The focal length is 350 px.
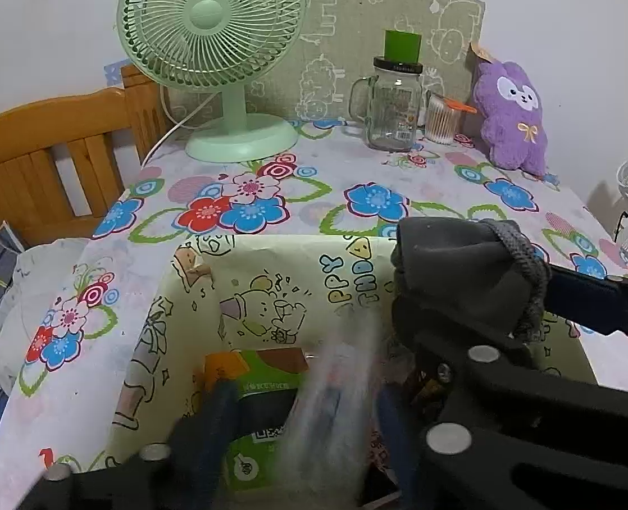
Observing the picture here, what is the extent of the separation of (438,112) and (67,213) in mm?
811

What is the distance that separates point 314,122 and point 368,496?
588 mm

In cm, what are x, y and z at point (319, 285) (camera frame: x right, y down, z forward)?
(0.3, 1.6, 18.0)

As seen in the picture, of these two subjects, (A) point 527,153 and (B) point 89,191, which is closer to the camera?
(A) point 527,153

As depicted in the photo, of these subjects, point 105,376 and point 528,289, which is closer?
point 528,289

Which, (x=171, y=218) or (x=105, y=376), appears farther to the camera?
(x=171, y=218)

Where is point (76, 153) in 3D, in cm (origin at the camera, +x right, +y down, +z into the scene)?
(-48.5, -22.8, 57.2)

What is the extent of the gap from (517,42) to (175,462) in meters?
0.76

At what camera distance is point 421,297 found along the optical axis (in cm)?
10.4

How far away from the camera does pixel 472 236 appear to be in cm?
11.1

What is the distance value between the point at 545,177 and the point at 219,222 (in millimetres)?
553

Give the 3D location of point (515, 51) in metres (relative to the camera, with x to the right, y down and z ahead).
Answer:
(0.388, -0.411, 0.504)

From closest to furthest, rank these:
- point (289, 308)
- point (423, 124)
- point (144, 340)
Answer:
point (144, 340), point (289, 308), point (423, 124)

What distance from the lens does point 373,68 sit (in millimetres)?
552

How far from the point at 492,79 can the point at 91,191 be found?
2.680 ft

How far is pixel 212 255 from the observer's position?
169mm

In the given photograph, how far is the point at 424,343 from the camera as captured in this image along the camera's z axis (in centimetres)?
8.8

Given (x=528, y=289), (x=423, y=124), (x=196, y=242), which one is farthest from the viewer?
(x=423, y=124)

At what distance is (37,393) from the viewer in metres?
0.19

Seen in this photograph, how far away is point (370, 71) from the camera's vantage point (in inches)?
21.87

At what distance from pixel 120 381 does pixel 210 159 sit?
13.51 inches

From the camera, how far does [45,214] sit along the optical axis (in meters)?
0.65

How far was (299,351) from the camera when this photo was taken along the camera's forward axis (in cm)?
17.7
